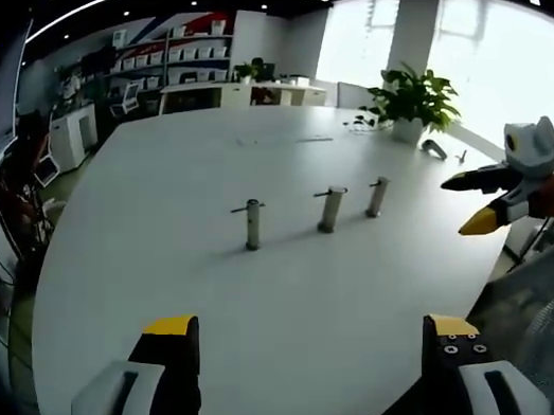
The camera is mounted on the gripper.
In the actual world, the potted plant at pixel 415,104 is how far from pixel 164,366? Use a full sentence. The distance of the potted plant at pixel 415,104 from pixel 164,366 is about 0.983 m.
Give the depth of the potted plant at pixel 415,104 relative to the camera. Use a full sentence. The potted plant at pixel 415,104 lies at roughly 0.695 m from the camera.
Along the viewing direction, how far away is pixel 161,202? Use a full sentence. From where the picture was taken, pixel 161,202 is about 0.331 m away.
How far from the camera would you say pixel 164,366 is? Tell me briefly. The depth at pixel 164,366 is 0.064 m.
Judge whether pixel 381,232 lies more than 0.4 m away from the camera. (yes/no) no
